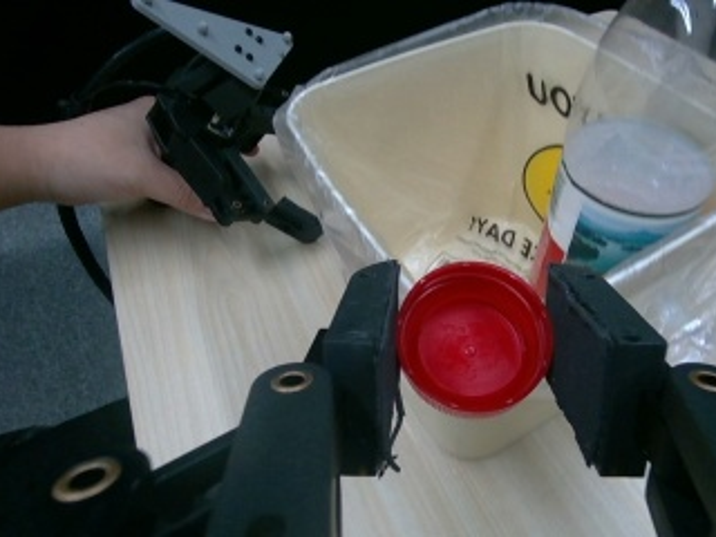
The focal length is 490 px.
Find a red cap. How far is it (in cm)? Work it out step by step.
Position in the image: (475, 338)
Edges: (475, 262), (475, 415)
Size in pixels = 415 - 262 = 153 px
Real size ≈ 2.7 cm
Depth = focal length × real size / size in pixels = 490 × 2.7 / 153 = 8.6 cm
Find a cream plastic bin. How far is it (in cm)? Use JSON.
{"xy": [419, 130], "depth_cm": 27.2}
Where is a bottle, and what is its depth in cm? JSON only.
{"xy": [670, 83], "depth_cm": 15.7}
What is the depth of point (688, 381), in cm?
6.7
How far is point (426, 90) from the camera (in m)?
0.257
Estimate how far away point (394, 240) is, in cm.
31.3
